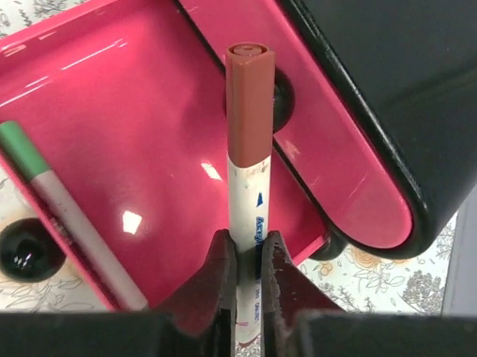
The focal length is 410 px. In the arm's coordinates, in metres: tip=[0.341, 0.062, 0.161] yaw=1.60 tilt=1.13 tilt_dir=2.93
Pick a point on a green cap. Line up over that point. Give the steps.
Green cap: pixel (11, 138)
Going straight down, the gripper lands at: (178, 251)
Gap right in the picture ≈ -0.086 m
Gap up in the picture ≈ 0.049 m
Picture right, in the arm's axes = (cos(yaw), sin(yaw)) = (cos(1.60), sin(1.60)) = (-0.029, 1.000)
Picture up, in the arm's axes = (-sin(yaw), cos(yaw)) = (-1.000, -0.029)
Move = gap right · picture right + gap up · picture up = -0.086 · (-0.029, 1.000) + 0.049 · (-1.000, -0.029) = (-0.047, -0.087) m
Target = tip + move = (0.341, 0.062) + (-0.047, -0.087) = (0.294, -0.025) m
Distance to move = √((-0.047)² + (-0.087)²) = 0.099 m
Lined up before moving (within 0.02 m)? 0.099 ≥ 0.02, so no
